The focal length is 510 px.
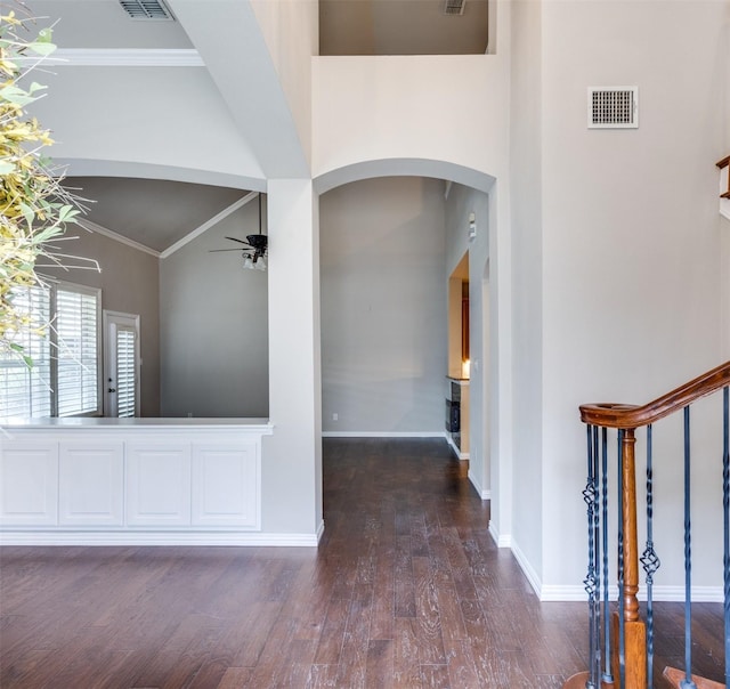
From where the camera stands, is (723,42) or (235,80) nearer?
(235,80)

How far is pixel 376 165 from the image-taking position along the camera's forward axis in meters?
3.75

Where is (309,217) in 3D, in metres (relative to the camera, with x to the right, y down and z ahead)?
(-0.40, -0.92, 3.68)

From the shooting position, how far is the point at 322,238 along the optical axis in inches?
329

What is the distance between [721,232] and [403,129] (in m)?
2.10

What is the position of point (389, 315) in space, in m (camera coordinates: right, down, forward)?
(0.40, -0.48, 8.32)

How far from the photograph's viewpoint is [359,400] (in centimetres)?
830

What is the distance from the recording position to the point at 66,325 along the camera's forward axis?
5.75 meters

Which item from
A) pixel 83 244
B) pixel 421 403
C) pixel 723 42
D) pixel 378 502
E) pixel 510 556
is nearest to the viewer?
pixel 723 42

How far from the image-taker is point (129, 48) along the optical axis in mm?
3396

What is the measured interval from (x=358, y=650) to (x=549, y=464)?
4.60ft

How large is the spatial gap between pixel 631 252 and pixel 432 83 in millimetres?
1873

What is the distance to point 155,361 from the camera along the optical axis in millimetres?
8164

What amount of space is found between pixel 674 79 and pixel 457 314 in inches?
192

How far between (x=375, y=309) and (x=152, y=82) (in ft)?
17.2

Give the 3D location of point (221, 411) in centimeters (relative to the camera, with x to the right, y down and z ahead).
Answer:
(-239, 111, 847)

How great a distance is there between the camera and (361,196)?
323 inches

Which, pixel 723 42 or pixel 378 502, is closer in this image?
pixel 723 42

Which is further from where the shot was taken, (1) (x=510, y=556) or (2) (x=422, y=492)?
(2) (x=422, y=492)

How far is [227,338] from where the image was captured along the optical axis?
842 centimetres

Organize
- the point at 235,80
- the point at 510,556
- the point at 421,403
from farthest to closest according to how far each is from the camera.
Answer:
the point at 421,403 → the point at 510,556 → the point at 235,80

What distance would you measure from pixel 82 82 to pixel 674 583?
4902mm

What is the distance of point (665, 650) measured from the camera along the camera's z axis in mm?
2357
